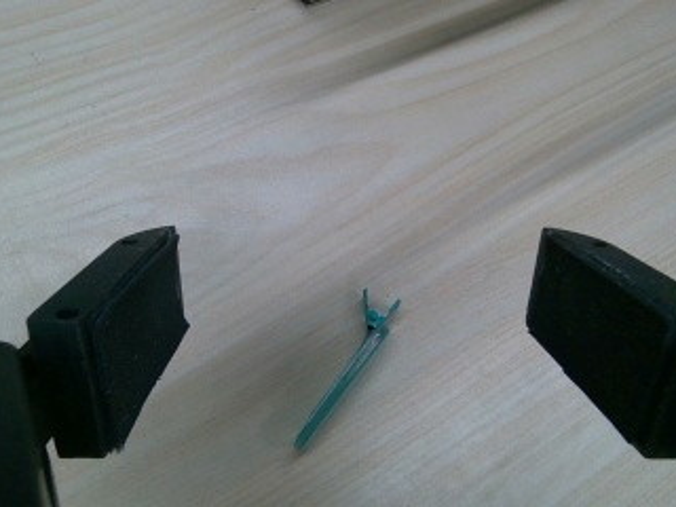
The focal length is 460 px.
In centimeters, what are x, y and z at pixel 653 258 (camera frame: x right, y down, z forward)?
(12.3, 0.2, 18.1)

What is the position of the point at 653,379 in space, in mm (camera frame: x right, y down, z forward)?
(50, 20, 74)

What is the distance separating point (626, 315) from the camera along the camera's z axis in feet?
0.255

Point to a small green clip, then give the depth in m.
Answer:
[347,372], 0.143 m

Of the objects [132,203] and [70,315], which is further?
[132,203]

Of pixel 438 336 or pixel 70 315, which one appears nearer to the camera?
pixel 70 315

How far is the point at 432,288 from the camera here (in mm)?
162

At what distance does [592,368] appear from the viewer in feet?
0.284

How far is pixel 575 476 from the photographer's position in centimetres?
15.2

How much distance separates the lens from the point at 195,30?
6.84 inches

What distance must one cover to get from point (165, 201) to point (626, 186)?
7.06 inches

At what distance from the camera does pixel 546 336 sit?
10.0 cm

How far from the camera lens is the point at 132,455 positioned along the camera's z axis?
0.130 metres

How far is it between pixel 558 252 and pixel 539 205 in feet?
0.307

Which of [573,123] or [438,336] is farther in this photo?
[573,123]

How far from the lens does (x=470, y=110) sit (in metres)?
0.186

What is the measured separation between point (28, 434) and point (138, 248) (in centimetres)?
4.1

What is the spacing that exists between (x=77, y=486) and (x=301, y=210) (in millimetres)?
107
